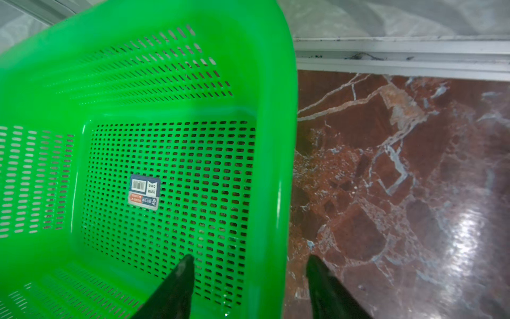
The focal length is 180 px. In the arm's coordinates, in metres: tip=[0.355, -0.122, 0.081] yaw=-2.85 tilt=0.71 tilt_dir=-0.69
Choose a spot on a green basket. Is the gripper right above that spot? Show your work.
Green basket: pixel (275, 83)
Spot straight below the gripper: (281, 229)
Offset right in the picture ~ 0.023 m (measured parallel to the ground, though from here the point appears left of the landing spot)
Offset up in the picture ~ 0.079 m
Picture right, in the arm's axes = (cos(yaw), sin(yaw)) = (cos(-2.85), sin(-2.85)) = (-0.958, -0.287)
Picture up, in the arm's axes = (-sin(yaw), cos(yaw)) = (0.287, -0.958)
Move = offset right * picture right + offset up * picture up = 0.023 * (-0.958, -0.287) + 0.079 * (0.287, -0.958) = (0.001, -0.082) m
Goal = tip + move = (0.355, -0.122) + (0.001, -0.082) = (0.356, -0.204) m
Distance to move = sqrt(0.001**2 + (-0.082)**2) = 0.082 m
Lined up (within 0.02 m)? 0.082 >= 0.02, so no
